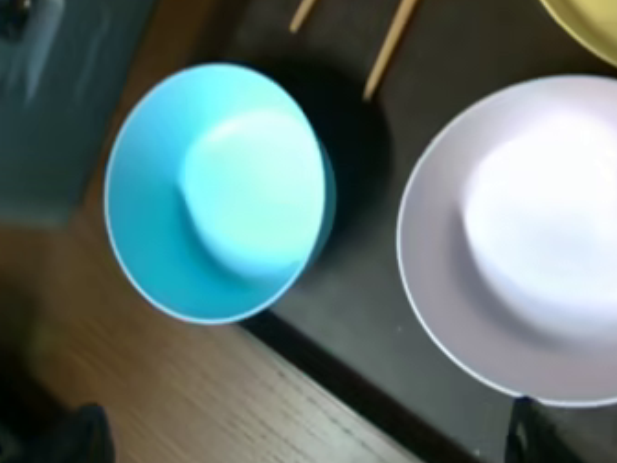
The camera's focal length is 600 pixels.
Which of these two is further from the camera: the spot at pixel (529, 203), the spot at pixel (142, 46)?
The spot at pixel (142, 46).
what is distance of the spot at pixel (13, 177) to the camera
Maybe 32.5 centimeters.
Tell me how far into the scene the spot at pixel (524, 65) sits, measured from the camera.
I'd say 26.6 centimeters.
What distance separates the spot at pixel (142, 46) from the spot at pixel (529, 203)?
They're about 23.6 centimeters apart.
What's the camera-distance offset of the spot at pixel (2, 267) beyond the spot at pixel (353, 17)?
9.8 centimeters farther.
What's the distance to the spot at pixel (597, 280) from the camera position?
Maybe 24.9 centimeters.
